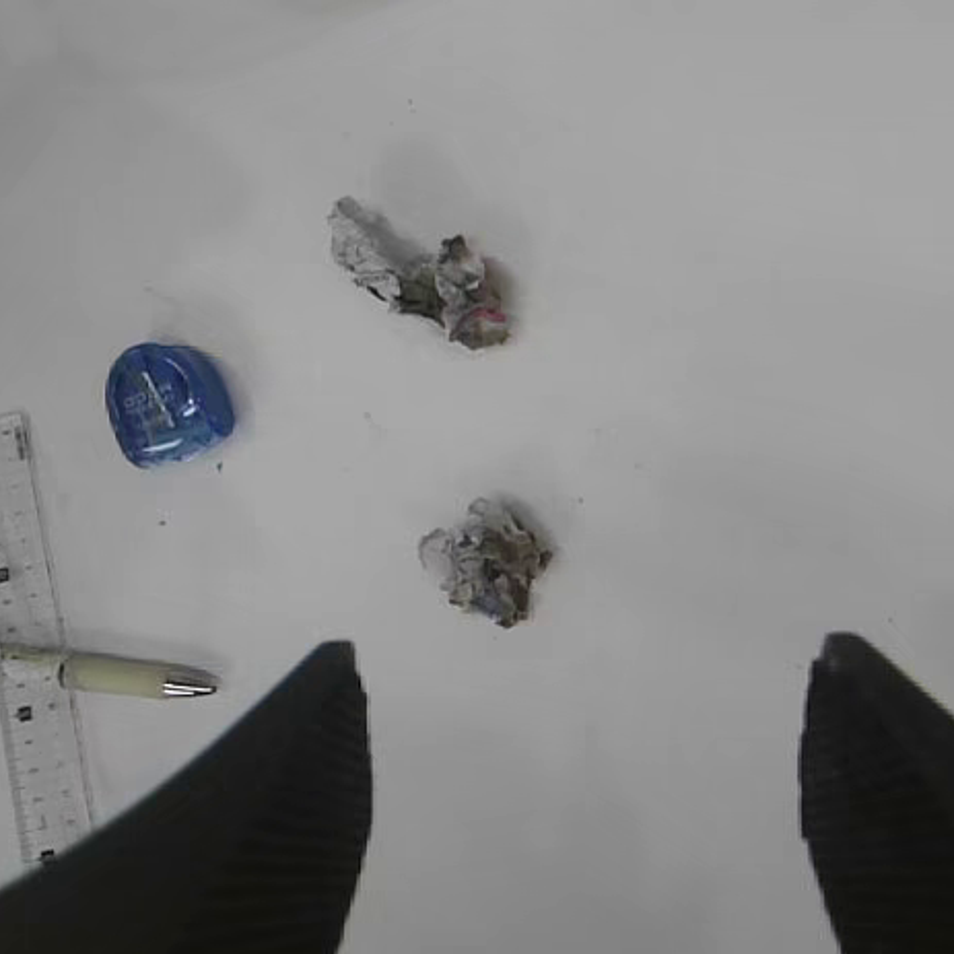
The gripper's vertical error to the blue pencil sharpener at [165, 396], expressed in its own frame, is 5 cm down.
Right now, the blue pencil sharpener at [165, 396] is 27 cm from the gripper tips.
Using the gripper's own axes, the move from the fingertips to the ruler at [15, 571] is 20 cm to the left, 12 cm down and 22 cm forward.
